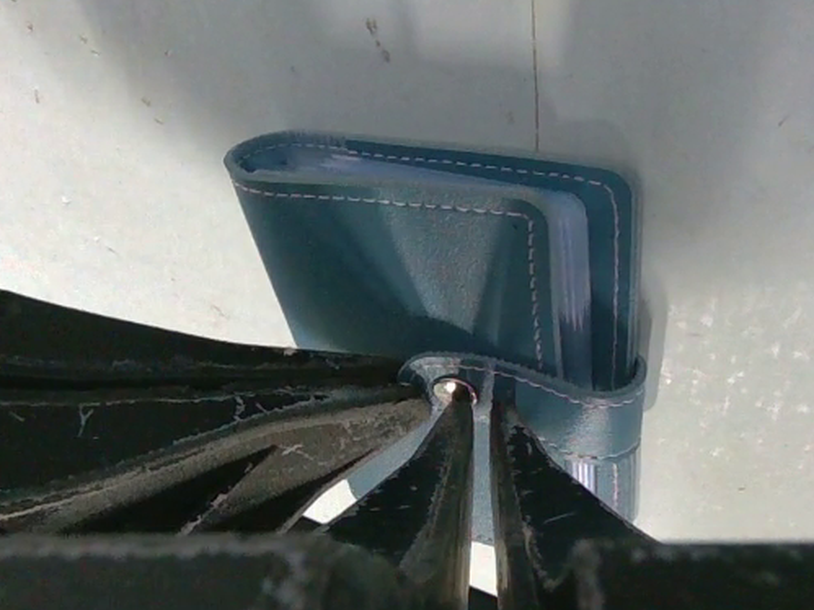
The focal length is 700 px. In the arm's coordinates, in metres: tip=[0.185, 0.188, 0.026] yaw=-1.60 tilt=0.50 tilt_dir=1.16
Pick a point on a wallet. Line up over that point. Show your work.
Wallet: at (451, 258)
Going straight down, the gripper lands at: (513, 368)
Offset right in the image ≈ -0.006 m
Offset up in the image ≈ 0.039 m
Image right, in the arm's axes = (cos(yaw), sin(yaw)) = (cos(-1.60), sin(-1.60)) = (-0.029, -1.000)
Image up, in the arm's axes = (-sin(yaw), cos(yaw)) = (1.000, -0.029)
Move = offset right × image right + offset up × image up = -0.006 × (-0.029, -1.000) + 0.039 × (1.000, -0.029) = (0.039, 0.005) m
Target = tip + move = (0.185, 0.188) + (0.039, 0.005) = (0.224, 0.193) m
Length of the move = √(0.039² + 0.005²) = 0.039 m
Lined up before the move (within 0.02 m)? 0.039 ≥ 0.02, so no
